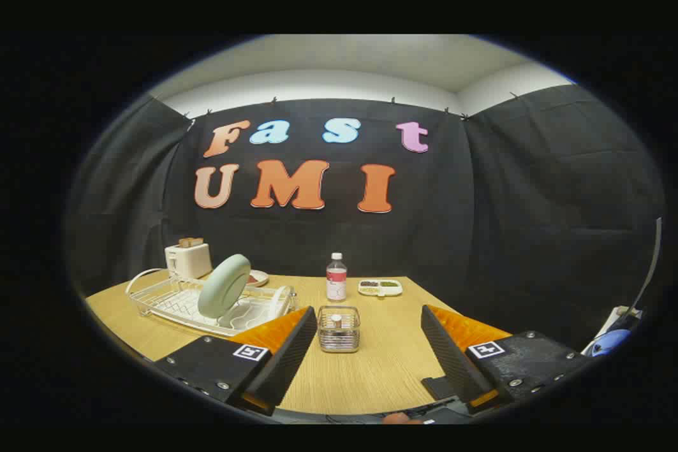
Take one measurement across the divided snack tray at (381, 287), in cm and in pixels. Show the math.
True size ≈ 15.4 cm
Opposite edges: (358, 288), (402, 288)
Size in pixels = 402 − 358 = 44 px
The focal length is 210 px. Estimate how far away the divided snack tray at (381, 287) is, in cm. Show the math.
Depth = focal length × true size / size in pixels = 210 × 15.4 / 44 = 73.5 cm
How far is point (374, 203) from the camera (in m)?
0.919
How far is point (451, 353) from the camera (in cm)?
7.6
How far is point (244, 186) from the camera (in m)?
0.865
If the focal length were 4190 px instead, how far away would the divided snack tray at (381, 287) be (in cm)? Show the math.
Depth = focal length × true size / size in pixels = 4190 × 15.4 / 44 = 1466.5 cm
